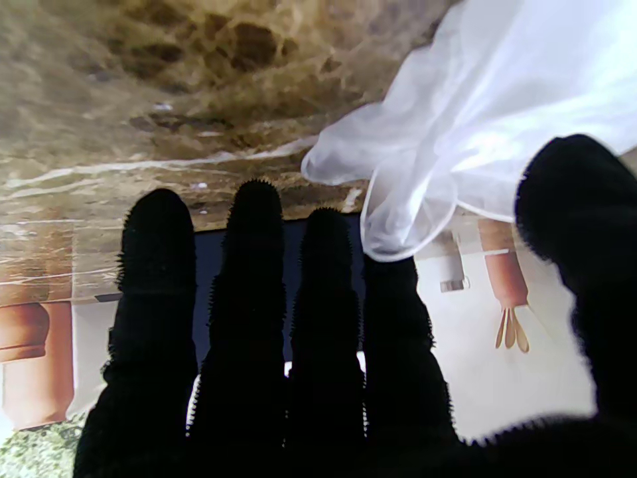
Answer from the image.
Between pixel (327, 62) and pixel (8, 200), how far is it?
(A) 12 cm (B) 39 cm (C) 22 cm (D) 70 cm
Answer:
(A) 12 cm
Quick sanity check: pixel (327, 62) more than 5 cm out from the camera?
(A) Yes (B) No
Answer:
(A) Yes
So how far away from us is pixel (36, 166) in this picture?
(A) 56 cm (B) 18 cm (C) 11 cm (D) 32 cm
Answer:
(C) 11 cm
